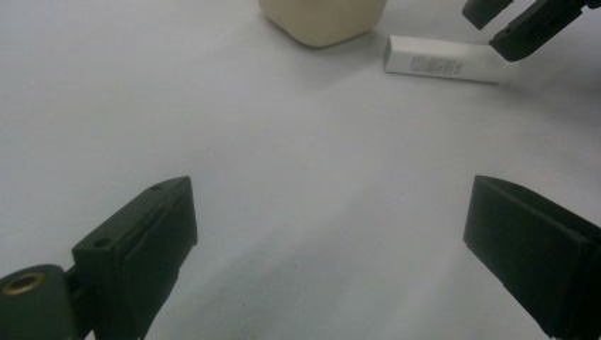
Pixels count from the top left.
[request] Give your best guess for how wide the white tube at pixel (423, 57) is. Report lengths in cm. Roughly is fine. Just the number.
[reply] 2
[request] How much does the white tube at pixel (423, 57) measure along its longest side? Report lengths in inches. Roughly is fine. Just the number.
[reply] 4
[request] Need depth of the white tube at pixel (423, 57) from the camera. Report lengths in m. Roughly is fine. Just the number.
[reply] 0.21
